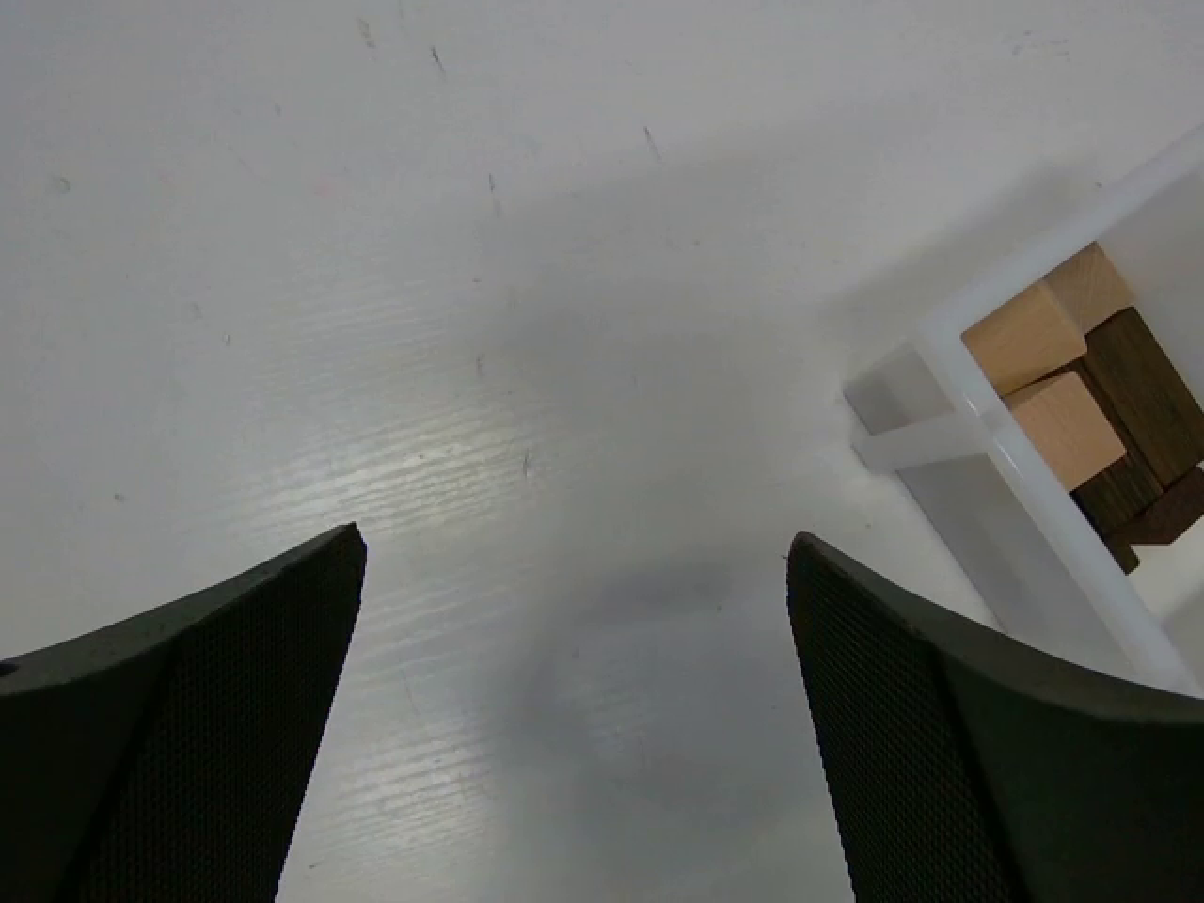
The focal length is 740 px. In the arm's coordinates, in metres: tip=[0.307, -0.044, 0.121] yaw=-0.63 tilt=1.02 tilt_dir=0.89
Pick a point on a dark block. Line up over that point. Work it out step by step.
Dark block: pixel (1159, 412)
Going straight down, the gripper lands at: (558, 549)
Offset right in the picture ≈ 0.211 m
Offset up in the picture ≈ 0.050 m
Picture right, in the arm's axes = (cos(yaw), sin(yaw)) = (cos(-0.63), sin(-0.63)) = (0.808, -0.589)
Picture up, in the arm's axes = (-sin(yaw), cos(yaw)) = (0.589, 0.808)
Move = offset right × picture right + offset up × picture up = 0.211 × (0.808, -0.589) + 0.050 × (0.589, 0.808) = (0.200, -0.084) m
Target = tip + move = (0.307, -0.044) + (0.200, -0.084) = (0.507, -0.128) m
Length of the move = √(0.200² + (-0.084)²) = 0.217 m
Lined up to begin with (within 0.02 m)? 0.217 ≥ 0.02, so no
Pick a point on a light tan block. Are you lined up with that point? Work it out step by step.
Light tan block: pixel (1060, 414)
Going straight down, the gripper lands at: (558, 549)
Offset right in the picture ≈ 0.149 m
Offset up in the picture ≈ 0.042 m
Picture right, in the arm's axes = (cos(yaw), sin(yaw)) = (cos(-0.63), sin(-0.63)) = (0.808, -0.589)
Picture up, in the arm's axes = (-sin(yaw), cos(yaw)) = (0.589, 0.808)
Move = offset right × picture right + offset up × picture up = 0.149 × (0.808, -0.589) + 0.042 × (0.589, 0.808) = (0.145, -0.054) m
Target = tip + move = (0.307, -0.044) + (0.145, -0.054) = (0.452, -0.098) m
Length of the move = √(0.145² + (-0.054)²) = 0.155 m
Lined up (within 0.02 m)? 0.155 ≥ 0.02, so no
